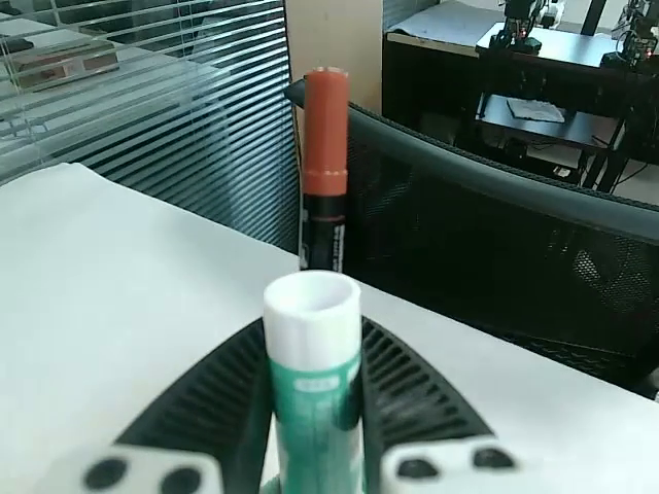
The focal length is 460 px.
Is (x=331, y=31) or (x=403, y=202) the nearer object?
(x=403, y=202)

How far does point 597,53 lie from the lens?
3.229 ft

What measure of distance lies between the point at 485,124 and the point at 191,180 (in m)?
0.674

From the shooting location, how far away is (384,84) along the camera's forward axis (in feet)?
4.785

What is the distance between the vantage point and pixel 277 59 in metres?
1.106

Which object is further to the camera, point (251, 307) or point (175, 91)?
point (175, 91)

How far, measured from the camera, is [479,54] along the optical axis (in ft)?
3.255

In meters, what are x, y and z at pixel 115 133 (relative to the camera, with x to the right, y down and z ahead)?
(-0.389, -0.198, 0.807)

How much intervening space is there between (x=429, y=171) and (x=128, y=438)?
348 mm

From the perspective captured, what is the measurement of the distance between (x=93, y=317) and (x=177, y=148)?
55.3 centimetres

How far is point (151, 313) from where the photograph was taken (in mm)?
471

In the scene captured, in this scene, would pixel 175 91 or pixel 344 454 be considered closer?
pixel 344 454

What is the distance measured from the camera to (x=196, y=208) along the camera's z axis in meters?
1.037

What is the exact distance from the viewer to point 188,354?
0.435 metres

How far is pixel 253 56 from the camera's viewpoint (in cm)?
103.5

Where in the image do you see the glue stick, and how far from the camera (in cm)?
(314,350), 10.3 cm

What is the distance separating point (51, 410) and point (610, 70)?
101.5cm

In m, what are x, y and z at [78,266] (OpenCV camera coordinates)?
(-0.291, 0.021, 0.518)
